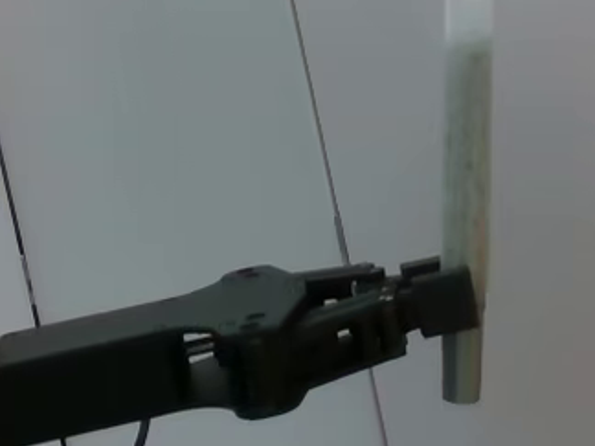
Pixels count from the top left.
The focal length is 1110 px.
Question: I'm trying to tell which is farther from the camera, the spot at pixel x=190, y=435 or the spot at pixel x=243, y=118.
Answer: spot at pixel x=190, y=435

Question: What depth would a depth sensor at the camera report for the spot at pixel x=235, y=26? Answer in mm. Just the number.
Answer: 755

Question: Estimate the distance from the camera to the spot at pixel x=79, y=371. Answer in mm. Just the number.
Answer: 326

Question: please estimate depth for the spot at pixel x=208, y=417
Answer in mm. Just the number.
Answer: 864

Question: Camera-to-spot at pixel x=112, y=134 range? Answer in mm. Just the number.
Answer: 880

